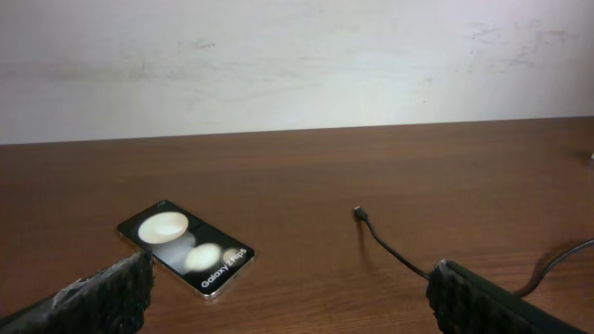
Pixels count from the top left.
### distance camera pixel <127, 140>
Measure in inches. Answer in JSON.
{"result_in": 23}

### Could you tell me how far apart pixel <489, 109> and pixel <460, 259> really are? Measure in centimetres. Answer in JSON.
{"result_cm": 50}

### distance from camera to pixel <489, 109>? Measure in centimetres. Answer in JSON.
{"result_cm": 68}

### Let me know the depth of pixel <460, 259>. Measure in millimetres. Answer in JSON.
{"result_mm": 330}

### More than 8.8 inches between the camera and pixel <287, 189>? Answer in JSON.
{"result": true}

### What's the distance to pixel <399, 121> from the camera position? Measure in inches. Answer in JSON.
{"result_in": 26}

